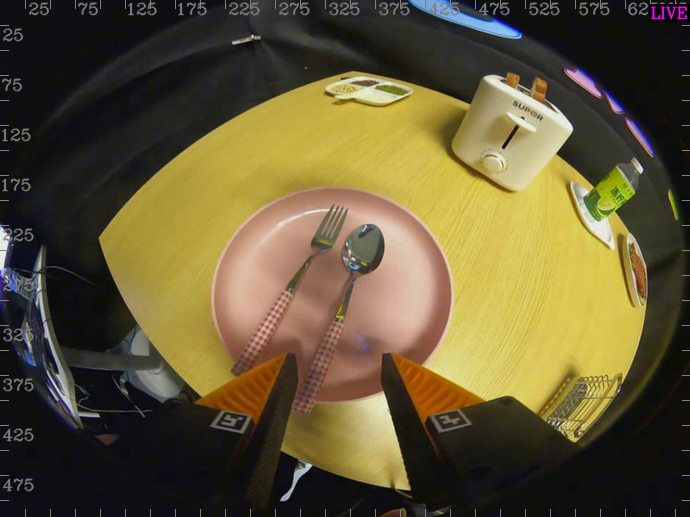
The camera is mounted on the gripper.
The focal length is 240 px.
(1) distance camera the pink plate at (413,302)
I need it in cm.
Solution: 20.5 centimeters.
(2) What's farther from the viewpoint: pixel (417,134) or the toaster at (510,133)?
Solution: Pixel (417,134).
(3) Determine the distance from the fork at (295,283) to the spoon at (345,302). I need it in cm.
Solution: 4.9 centimeters.
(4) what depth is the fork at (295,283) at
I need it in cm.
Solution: 20.9 centimeters.
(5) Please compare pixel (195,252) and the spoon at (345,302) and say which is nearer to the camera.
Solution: The spoon at (345,302).
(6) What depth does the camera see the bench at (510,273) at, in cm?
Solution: 22.4 centimeters.
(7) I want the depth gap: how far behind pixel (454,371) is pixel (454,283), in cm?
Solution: 3.9 centimeters.
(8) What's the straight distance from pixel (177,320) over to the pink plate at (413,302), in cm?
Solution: 24.9 centimeters.
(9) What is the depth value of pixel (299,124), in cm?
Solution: 34.7 centimeters.
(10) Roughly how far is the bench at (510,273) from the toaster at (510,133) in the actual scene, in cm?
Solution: 19.7 centimeters.
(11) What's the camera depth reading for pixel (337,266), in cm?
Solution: 22.3 centimeters.
